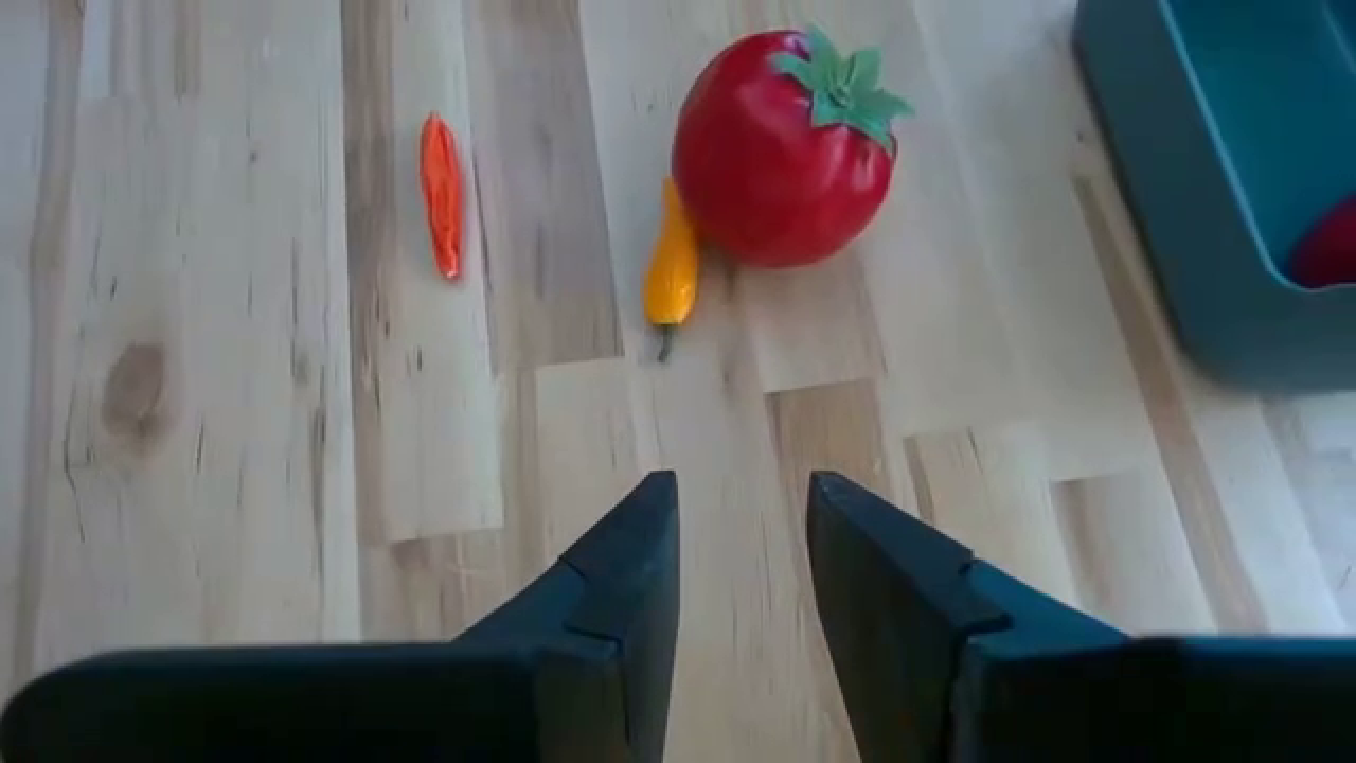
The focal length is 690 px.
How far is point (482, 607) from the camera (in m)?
0.21
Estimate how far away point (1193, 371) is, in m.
0.25
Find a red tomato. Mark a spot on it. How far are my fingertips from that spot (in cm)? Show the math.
Where the fingertips would meet: at (756, 499), depth ≈ 10.9 cm
Red tomato: at (782, 147), depth ≈ 18.6 cm
Ahead = object depth − fingertip depth = 18.6 − 10.9 = 7.7 cm
Right of the fingertips ≈ 1.5 cm
Down from the fingertips ≈ -8.2 cm
Total distance = √(ahead² + right² + down²) = √(7.7² + 1.5² + (-8.2)²) = 11.3 cm
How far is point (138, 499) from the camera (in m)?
0.20
